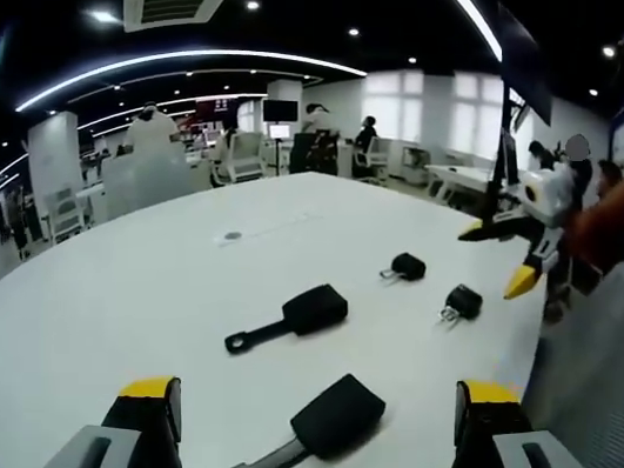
Q: For this image, determine the depth of the spot at (418, 180).
A) 439.5 cm B) 957.9 cm C) 2087.5 cm
A: A
Q: From this vantage point, how far off is the spot at (423, 202)?
A) 84.1 cm B) 19.6 cm C) 40.6 cm
A: A
Q: What is the distance between the spot at (319, 280) and the spot at (306, 100), measured point to point?
A) 698.4 cm B) 417.6 cm C) 249.7 cm D) 1168.0 cm
A: A
Q: Is the spot at (319, 280) located more distant from the camera compared to the spot at (306, 100)?
A) Yes B) No
A: B
Q: Which object lies further away from the lens, the spot at (444, 211) or the spot at (210, 118)?
A) the spot at (444, 211) B) the spot at (210, 118)
A: B
